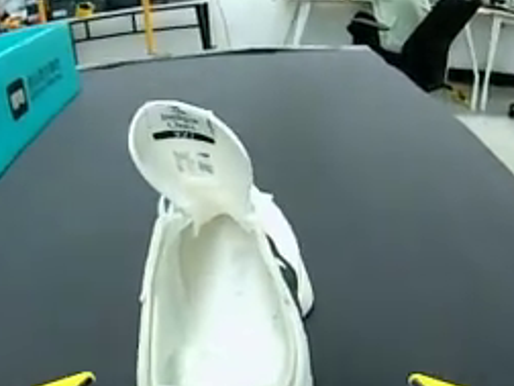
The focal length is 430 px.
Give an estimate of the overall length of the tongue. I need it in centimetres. 7.8 cm.
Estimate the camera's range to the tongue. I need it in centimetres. 22.0 cm.
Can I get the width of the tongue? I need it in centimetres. 4.8 cm.
